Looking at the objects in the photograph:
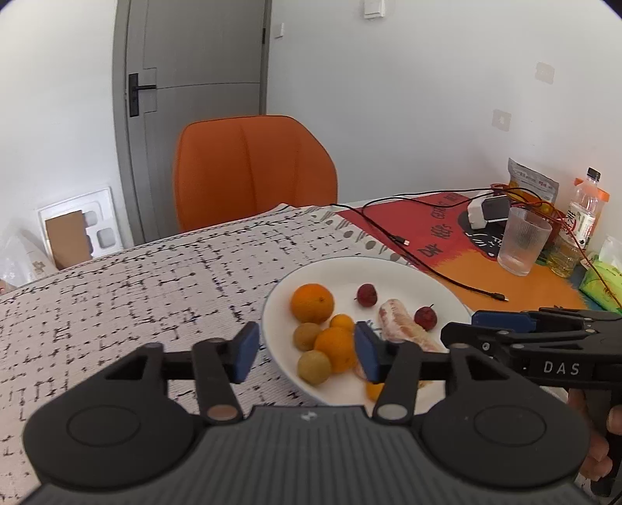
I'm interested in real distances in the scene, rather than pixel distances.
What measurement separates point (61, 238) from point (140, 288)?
1381 millimetres

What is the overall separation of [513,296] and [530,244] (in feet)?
0.33

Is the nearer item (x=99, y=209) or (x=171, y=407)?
(x=171, y=407)

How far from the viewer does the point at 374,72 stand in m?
0.89

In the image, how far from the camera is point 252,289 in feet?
1.09

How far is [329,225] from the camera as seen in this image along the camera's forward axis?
477 millimetres

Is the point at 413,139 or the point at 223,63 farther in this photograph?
the point at 223,63

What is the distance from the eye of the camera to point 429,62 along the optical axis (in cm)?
70.2

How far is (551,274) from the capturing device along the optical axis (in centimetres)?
42.3

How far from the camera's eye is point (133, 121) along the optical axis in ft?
3.85

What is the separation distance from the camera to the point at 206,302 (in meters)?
0.31

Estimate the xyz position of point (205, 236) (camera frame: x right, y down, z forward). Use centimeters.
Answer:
(-16.4, -3.7, 43.9)

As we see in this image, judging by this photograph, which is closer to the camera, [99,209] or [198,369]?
[198,369]

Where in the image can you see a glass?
[525,245]

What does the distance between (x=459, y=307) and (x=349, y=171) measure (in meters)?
1.00

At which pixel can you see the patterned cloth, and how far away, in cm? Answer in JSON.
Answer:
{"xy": [135, 288], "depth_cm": 31.6}

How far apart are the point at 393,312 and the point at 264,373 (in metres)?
0.14

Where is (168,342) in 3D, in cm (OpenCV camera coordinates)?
(-13.7, 8.1, 25.3)

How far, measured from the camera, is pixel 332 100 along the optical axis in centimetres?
112.3
